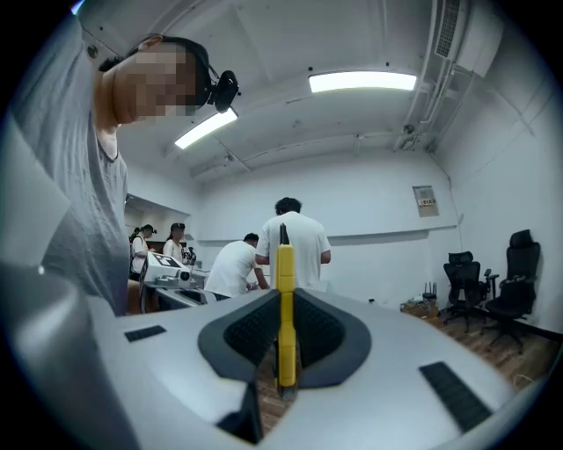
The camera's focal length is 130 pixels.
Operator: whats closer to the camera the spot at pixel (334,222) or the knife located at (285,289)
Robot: Looks like the knife located at (285,289).
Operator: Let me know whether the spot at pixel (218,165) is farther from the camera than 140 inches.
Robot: Nope.
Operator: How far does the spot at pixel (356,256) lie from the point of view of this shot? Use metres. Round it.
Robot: It's roughly 1.95 metres from the lens.
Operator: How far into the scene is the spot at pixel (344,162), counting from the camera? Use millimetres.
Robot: About 2197 millimetres from the camera.
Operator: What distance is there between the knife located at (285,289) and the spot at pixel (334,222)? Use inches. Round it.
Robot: ~85 inches
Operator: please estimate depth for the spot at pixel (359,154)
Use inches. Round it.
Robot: The spot at pixel (359,154) sits about 84 inches away.
